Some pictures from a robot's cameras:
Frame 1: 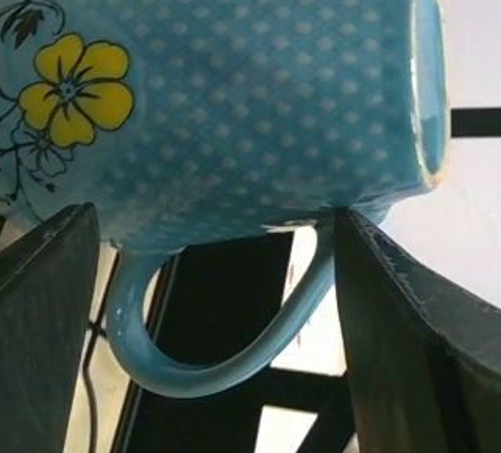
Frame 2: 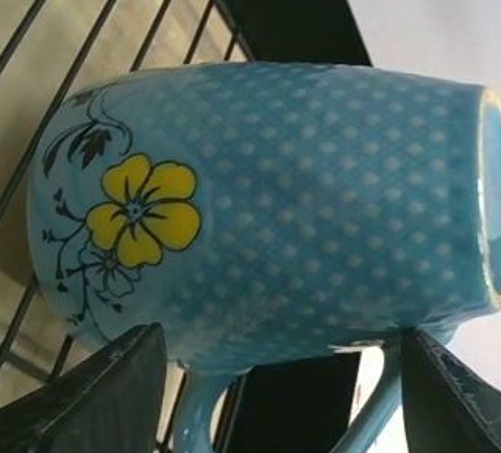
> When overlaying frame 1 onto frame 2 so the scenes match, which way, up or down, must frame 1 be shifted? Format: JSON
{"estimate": "down"}
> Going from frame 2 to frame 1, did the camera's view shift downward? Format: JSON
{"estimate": "yes"}
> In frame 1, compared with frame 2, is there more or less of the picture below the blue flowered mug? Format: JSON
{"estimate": "more"}
